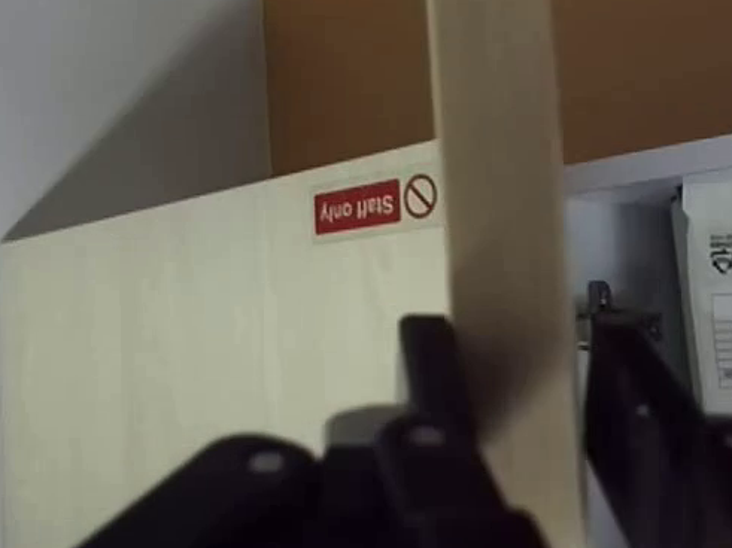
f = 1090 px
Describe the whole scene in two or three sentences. A dark gripper reaches up from the bottom of the view, with its fingers around the edge of a pale cream panel that looks like a cabinet door. The panel has an upside-down red and white sticker reading "Staff only", and a white item with dark printing is visible to the right. Behind are a brown surface and a plain greyish-white surface.
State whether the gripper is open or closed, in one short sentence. The gripper is open, with its dark fingers spread apart.
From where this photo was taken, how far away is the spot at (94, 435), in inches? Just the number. 32.0
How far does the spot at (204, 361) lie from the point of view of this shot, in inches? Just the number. 27.9
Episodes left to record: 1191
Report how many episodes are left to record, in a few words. 1191 episodes
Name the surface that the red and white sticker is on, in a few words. On the pale cream panel
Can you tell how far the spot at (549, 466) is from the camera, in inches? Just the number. 6.1
